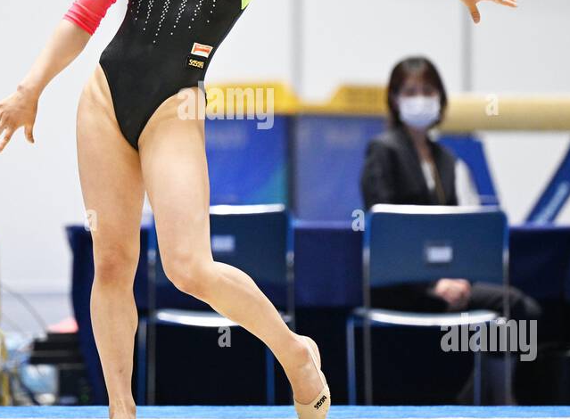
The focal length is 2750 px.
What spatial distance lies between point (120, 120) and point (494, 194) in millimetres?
6843

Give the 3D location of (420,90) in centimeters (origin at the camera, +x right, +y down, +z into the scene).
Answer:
(49, -43, 1001)

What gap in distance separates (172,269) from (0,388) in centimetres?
524

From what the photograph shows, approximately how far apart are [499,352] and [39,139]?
950cm

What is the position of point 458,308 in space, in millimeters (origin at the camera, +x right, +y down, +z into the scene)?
(603, 344, 9604)

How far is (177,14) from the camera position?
5641 mm

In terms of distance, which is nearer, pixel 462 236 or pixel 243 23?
pixel 462 236

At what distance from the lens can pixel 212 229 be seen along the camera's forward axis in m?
9.54

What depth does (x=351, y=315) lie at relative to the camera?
1017cm

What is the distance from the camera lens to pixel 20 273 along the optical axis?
749 inches

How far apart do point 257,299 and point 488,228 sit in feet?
13.0

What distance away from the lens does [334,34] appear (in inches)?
752

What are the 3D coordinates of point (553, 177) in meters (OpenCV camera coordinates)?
(1.20, -0.14, 12.35)

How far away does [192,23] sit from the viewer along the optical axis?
564 centimetres

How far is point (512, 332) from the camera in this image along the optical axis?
9892 mm

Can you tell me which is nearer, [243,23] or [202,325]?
[202,325]

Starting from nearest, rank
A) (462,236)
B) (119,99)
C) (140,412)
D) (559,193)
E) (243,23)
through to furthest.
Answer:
1. (119,99)
2. (140,412)
3. (462,236)
4. (559,193)
5. (243,23)

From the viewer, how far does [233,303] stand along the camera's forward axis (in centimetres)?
559

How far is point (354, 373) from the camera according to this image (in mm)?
9899

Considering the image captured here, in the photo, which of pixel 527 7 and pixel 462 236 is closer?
pixel 462 236

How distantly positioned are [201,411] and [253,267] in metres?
2.00

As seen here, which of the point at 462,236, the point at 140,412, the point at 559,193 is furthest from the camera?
the point at 559,193

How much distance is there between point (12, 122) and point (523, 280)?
4811mm
